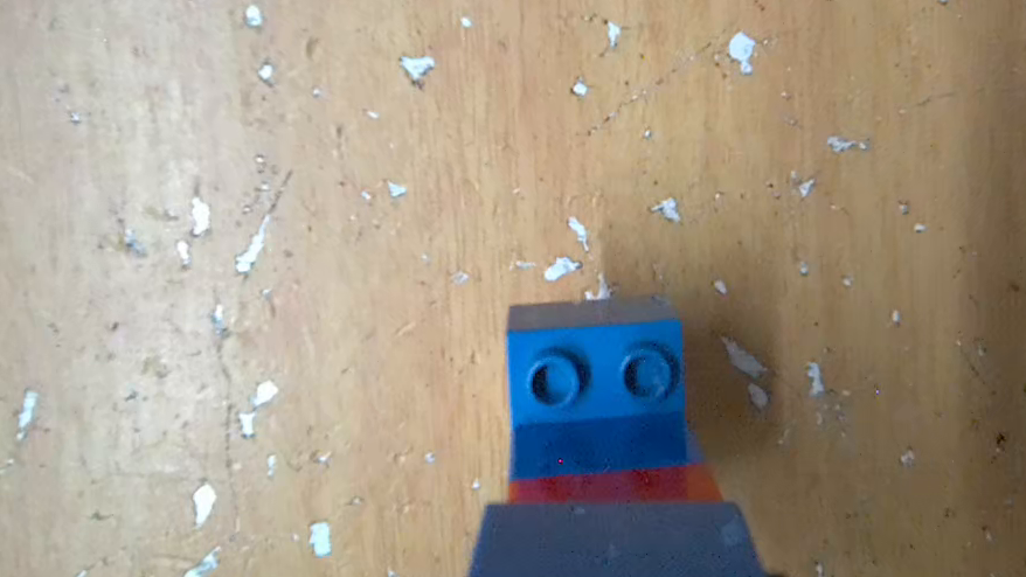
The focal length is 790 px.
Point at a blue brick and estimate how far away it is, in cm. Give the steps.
Pixel: (594, 359)
Endpoints: (510, 393), (683, 378)
Size in the image = √((683 − 510)² + (393 − 378)²) = 174 px
True size ≈ 2.9 cm
Depth = focal length × true size / size in the image = 790 × 2.9 / 174 = 13.2 cm
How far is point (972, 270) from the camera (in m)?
0.203
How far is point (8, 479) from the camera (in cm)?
18.8
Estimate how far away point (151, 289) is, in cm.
18.7
